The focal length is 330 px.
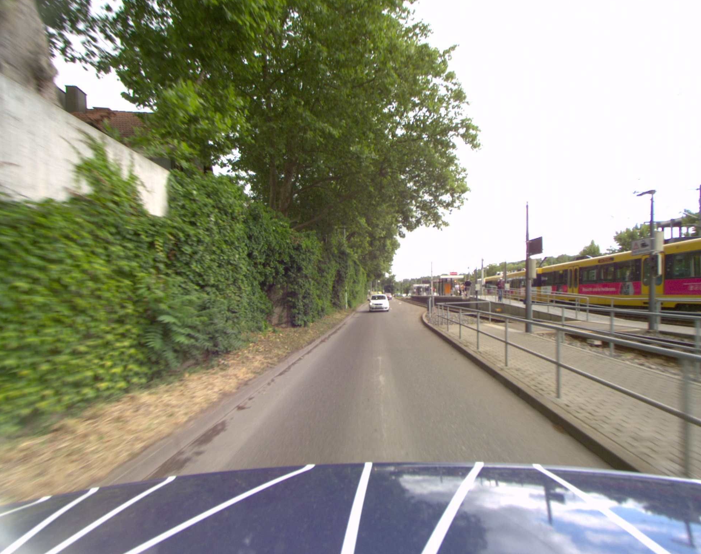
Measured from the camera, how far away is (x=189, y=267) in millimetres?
5897

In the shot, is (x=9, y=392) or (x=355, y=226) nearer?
(x=9, y=392)

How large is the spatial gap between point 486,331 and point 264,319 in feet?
26.2

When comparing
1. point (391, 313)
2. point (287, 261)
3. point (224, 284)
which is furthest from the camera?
point (391, 313)

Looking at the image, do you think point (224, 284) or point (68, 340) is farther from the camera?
point (224, 284)

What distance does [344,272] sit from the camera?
23.8 metres

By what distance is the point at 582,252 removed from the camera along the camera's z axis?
49441 mm

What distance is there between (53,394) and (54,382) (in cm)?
16

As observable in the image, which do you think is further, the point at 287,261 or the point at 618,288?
the point at 618,288

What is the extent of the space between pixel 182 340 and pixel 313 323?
9.86 metres

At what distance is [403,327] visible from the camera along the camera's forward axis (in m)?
15.5

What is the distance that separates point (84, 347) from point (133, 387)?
0.86m

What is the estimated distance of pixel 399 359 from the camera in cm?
809

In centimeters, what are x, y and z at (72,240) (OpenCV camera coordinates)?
(-311, -39, 393)

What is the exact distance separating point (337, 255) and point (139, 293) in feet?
62.2

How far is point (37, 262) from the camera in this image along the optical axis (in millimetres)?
3484

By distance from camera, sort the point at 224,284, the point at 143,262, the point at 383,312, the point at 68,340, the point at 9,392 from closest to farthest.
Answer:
the point at 9,392 < the point at 68,340 < the point at 143,262 < the point at 224,284 < the point at 383,312

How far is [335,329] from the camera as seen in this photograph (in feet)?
48.7

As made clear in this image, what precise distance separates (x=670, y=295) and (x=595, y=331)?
7.43 metres

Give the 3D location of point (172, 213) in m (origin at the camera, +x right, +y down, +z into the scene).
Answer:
(-2.96, -1.04, 5.78)

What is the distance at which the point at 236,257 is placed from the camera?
7521 millimetres

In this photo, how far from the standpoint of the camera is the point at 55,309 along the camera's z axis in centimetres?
366

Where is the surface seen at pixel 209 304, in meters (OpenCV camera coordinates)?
(-2.64, 0.53, 6.33)
